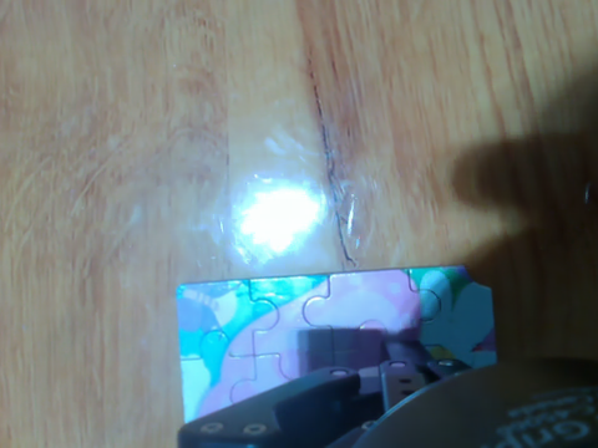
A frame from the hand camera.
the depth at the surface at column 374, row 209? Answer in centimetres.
About 21.5 centimetres
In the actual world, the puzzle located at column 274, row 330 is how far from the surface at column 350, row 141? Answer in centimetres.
About 7.9 centimetres
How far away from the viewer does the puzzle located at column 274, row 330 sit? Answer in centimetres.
About 21.9 centimetres
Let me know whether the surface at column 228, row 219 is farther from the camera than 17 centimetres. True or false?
True
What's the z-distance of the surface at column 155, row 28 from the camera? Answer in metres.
About 0.224 metres
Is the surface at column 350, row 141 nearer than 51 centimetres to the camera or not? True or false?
True
